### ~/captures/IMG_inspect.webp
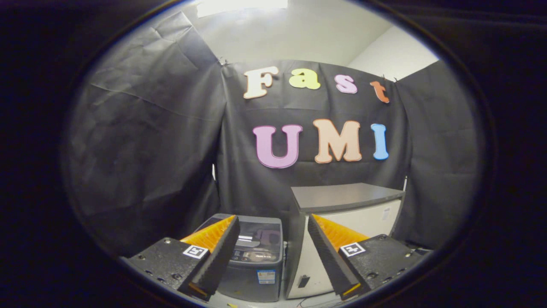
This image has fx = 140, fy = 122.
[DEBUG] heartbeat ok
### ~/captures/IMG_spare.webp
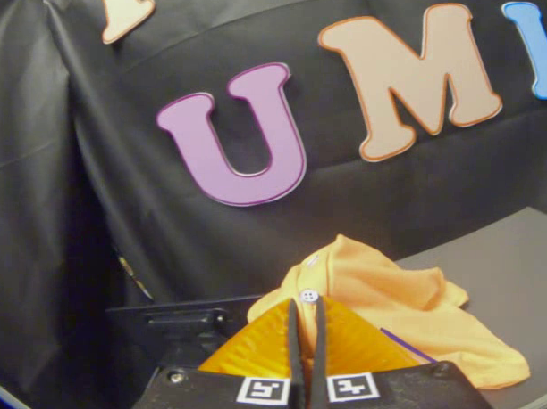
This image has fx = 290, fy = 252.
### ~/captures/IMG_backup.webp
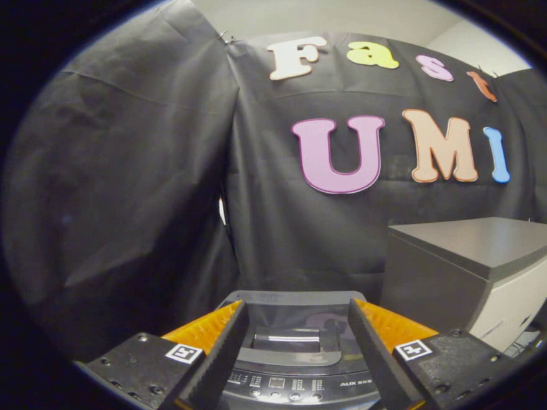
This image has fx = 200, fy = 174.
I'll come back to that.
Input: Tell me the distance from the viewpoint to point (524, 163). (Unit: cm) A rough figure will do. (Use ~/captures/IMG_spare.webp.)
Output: 46 centimeters.
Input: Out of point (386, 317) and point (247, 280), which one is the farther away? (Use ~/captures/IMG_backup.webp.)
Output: Point (247, 280).
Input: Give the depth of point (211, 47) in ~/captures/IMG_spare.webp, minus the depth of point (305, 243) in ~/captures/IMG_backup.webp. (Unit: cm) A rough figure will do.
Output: -16 centimeters.
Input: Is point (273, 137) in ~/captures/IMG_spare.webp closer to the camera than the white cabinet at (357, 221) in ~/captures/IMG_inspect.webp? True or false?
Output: False.
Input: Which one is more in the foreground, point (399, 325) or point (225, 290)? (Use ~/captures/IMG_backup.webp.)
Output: Point (399, 325).
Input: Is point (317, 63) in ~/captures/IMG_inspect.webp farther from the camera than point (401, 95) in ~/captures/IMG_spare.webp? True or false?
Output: True.
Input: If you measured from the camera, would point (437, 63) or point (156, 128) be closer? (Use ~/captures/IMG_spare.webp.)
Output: Point (437, 63).
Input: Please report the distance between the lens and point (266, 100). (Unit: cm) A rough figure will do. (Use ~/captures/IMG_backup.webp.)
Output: 65 centimeters.
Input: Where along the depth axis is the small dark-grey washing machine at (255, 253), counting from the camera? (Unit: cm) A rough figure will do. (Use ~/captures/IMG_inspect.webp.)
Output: 35 centimeters.
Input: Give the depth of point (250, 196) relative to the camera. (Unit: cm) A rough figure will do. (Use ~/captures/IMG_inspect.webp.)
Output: 81 centimeters.
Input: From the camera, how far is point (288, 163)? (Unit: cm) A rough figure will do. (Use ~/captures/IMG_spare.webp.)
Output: 54 centimeters.
